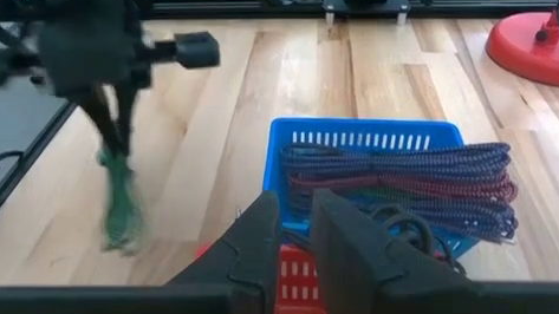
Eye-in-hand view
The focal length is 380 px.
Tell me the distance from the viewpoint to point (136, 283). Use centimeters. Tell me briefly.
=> By my estimate, point (136, 283) is 28.6 cm from the camera.
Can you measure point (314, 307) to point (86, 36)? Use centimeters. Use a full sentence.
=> A string stretched from point (314, 307) to point (86, 36) would measure 22.8 cm.
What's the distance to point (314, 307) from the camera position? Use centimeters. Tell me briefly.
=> The distance from the camera to point (314, 307) is 26.5 cm.
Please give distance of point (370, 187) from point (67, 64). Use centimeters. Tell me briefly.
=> The distance of point (370, 187) from point (67, 64) is about 20.7 cm.
